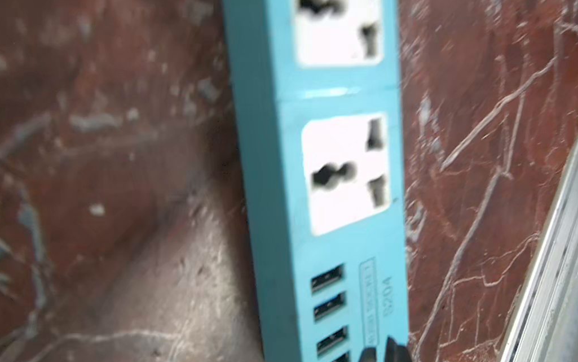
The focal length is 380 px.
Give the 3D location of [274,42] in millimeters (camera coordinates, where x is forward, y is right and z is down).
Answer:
(106, -3, -36)

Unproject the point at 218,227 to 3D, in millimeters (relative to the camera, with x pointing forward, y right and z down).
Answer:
(142, -22, 14)

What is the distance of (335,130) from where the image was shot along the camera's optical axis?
0.395 feet

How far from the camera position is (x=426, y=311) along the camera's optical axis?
207mm

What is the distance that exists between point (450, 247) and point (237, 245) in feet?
0.42

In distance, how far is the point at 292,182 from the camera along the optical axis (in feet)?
0.38

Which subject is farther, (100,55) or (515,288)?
(515,288)

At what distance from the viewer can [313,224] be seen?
4.85 inches

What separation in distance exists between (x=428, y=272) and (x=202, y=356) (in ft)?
0.39

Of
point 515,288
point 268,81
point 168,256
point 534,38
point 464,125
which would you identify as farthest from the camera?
point 515,288

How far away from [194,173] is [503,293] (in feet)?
0.74

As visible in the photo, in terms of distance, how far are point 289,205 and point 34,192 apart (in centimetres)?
6.4

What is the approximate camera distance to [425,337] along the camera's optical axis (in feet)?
0.69

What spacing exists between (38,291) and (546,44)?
29.4cm

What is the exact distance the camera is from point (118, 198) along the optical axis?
126 mm

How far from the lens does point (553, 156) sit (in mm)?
259

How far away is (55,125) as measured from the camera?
117 mm

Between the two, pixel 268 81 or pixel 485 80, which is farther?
pixel 485 80

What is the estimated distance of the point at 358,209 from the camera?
0.13 m

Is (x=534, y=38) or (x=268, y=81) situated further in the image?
(x=534, y=38)

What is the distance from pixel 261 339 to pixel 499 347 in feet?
0.64

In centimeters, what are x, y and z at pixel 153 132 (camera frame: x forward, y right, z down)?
(12.7, -3.9, -1.4)

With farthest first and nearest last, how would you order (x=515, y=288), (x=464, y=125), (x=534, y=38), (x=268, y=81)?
(x=515, y=288), (x=534, y=38), (x=464, y=125), (x=268, y=81)
